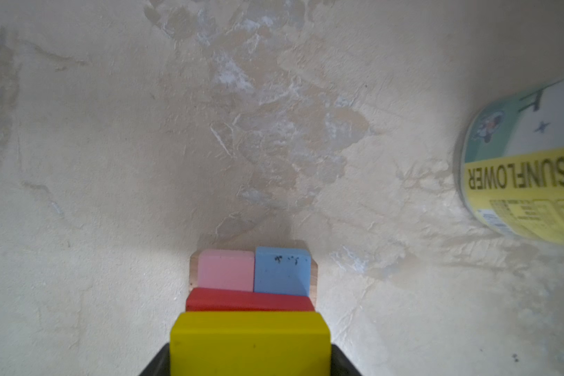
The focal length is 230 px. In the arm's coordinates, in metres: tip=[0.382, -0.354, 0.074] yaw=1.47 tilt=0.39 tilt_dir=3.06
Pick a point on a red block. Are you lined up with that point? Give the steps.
Red block: at (248, 302)
Going straight down, the gripper lands at: (249, 337)
Gap right in the image ~ -0.001 m
Gap up in the image ~ 0.006 m
Image right, in the arm's axes = (cos(yaw), sin(yaw)) = (cos(1.47), sin(1.47)) = (0.101, 0.995)
Image up, in the arm's axes = (-sin(yaw), cos(yaw)) = (-0.995, 0.101)
Move = gap right * image right + gap up * image up = -0.001 * (0.101, 0.995) + 0.006 * (-0.995, 0.101) = (-0.006, 0.000) m
New position = tip + move = (0.382, -0.354) + (-0.006, 0.000) = (0.376, -0.354) m
Length of the move = sqrt((-0.006)**2 + 0.000**2) = 0.006 m
Lined up (within 0.02 m)? 0.006 < 0.02, so yes
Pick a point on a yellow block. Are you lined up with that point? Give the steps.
Yellow block: at (250, 366)
Going straight down, the gripper lands at: (249, 337)
Gap right in the image ~ 0.000 m
Gap up in the image ~ -0.006 m
Image right, in the arm's axes = (cos(yaw), sin(yaw)) = (cos(1.47), sin(1.47)) = (0.101, 0.995)
Image up, in the arm's axes = (-sin(yaw), cos(yaw)) = (-0.995, 0.101)
Move = gap right * image right + gap up * image up = 0.000 * (0.101, 0.995) + (-0.006) * (-0.995, 0.101) = (0.006, -0.001) m
New position = tip + move = (0.382, -0.354) + (0.006, -0.001) = (0.388, -0.355) m
Length of the move = sqrt(0.006**2 + (-0.001)**2) = 0.006 m
Lined up (within 0.02 m)? 0.006 < 0.02, so yes
